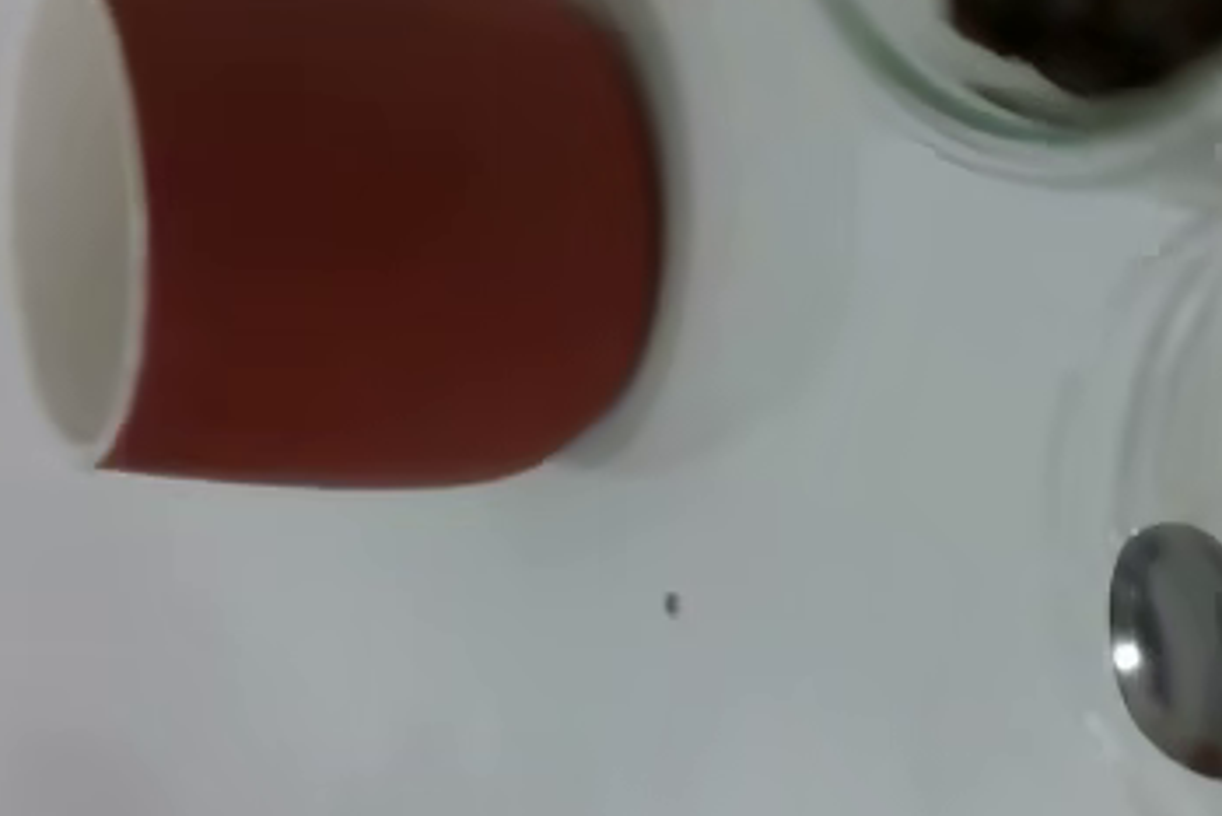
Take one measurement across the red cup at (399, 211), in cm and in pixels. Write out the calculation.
Physical span ~ 11.2 cm
Endpoints: (12, 211), (660, 211)
Span in the image = 660 - 12 = 648 px
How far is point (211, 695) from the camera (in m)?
0.57
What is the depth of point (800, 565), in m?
0.33
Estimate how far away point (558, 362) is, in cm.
35.0
